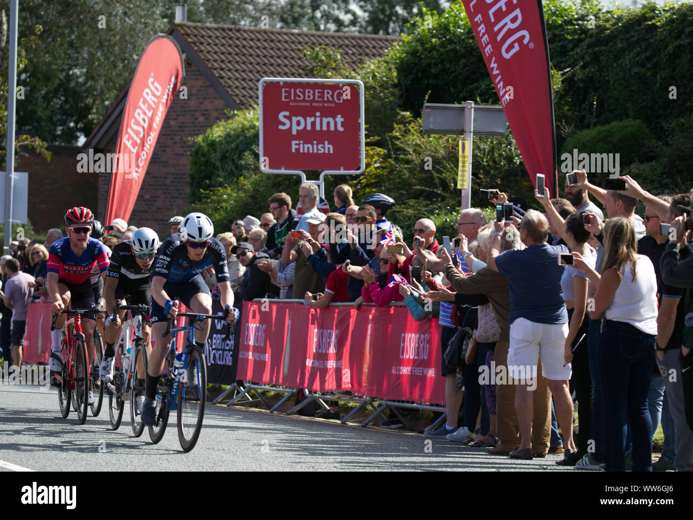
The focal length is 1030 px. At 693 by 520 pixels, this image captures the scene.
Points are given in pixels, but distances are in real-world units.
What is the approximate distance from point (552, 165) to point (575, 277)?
271cm

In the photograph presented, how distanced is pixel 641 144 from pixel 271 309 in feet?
25.4

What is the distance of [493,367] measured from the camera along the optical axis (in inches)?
378

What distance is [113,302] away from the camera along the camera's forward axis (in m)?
11.0

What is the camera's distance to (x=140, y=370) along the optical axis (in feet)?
32.9

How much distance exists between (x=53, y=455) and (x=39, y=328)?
1213 centimetres

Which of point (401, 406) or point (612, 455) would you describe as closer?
point (612, 455)

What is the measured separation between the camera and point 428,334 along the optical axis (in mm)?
10757

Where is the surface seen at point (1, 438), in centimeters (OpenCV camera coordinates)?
(-315, 163, 939)

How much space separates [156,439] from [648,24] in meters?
12.8

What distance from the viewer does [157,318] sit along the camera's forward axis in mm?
9470

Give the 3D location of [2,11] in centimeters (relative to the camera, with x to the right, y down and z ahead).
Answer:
(-1399, -1009, 4179)

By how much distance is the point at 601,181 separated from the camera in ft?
56.3

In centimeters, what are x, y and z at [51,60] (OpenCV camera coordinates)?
(-1280, -864, 4460)

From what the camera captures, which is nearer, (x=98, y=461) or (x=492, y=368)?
(x=98, y=461)

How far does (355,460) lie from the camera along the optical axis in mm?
8430

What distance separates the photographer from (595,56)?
1954 cm

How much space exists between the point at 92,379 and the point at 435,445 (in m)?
3.95

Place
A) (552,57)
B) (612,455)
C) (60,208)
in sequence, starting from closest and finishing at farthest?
(612,455) → (552,57) → (60,208)

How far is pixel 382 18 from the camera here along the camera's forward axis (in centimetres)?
6353

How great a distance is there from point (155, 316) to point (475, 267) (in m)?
3.04

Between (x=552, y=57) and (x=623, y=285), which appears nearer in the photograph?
(x=623, y=285)

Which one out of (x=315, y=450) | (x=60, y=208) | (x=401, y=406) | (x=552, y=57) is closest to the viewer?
(x=315, y=450)
